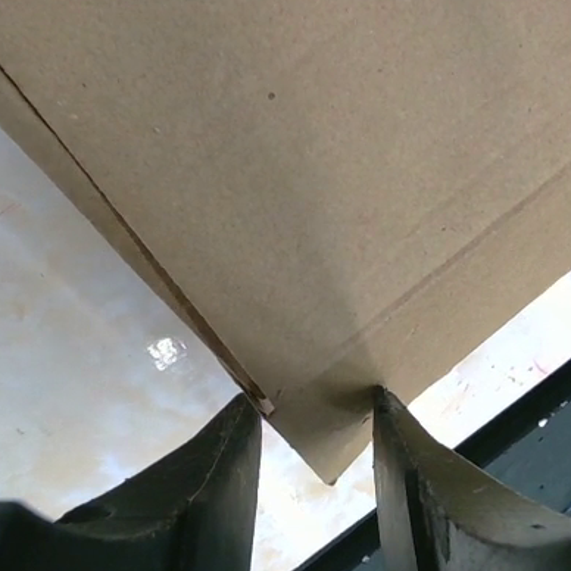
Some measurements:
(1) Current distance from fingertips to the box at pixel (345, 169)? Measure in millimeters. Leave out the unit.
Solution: 64
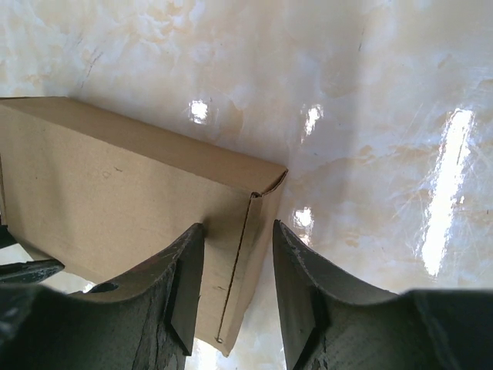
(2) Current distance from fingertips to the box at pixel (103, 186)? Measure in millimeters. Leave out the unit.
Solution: 80
